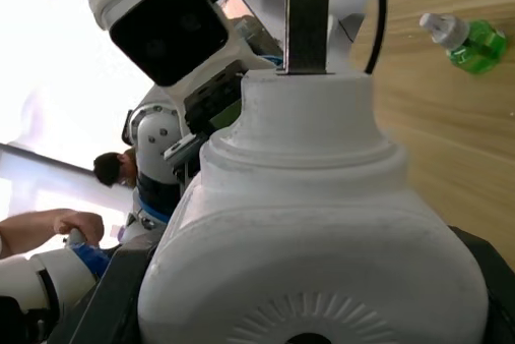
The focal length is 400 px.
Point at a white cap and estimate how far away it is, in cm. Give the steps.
Pixel: (448, 30)
Edge pixels: (421, 17), (464, 39)
Apparent size = sqrt((464 - 421)**2 + (39 - 17)**2) = 48 px
Physical size ~ 4.6 cm
Depth = focal length * physical size / apparent size = 400 * 4.6 / 48 = 38.3 cm
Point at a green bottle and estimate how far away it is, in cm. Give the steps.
Pixel: (475, 47)
Edge pixels: (421, 18), (500, 58)
Apparent size = sqrt((500 - 421)**2 + (58 - 18)**2) = 89 px
Physical size ~ 8.0 cm
Depth = focal length * physical size / apparent size = 400 * 8.0 / 89 = 36.0 cm
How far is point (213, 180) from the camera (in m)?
0.069
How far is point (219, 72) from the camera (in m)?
0.176
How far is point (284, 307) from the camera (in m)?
0.062
